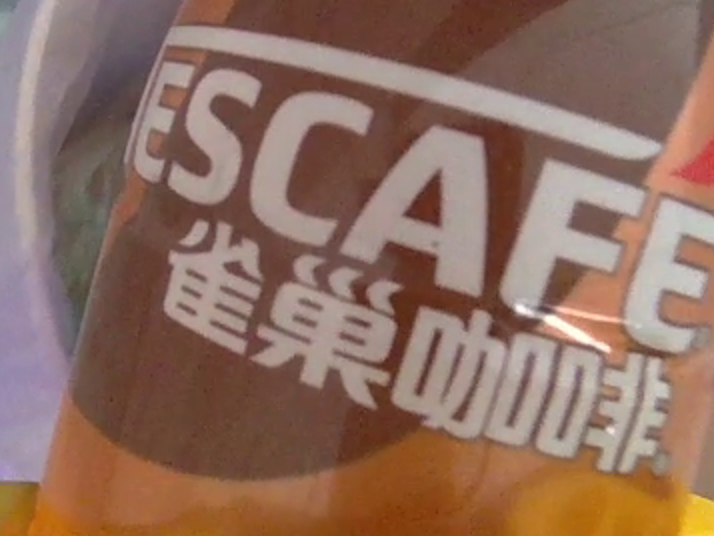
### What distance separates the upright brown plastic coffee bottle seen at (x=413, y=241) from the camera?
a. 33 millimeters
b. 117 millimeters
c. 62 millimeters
c

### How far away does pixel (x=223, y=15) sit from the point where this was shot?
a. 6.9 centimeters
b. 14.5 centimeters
a

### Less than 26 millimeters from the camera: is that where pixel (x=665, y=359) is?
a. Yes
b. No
b

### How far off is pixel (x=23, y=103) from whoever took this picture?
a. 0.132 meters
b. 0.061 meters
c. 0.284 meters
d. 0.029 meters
a

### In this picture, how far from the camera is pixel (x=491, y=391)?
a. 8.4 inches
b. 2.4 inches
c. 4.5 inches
b

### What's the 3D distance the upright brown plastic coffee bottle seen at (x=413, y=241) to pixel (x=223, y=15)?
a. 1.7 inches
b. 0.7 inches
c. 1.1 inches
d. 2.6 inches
c

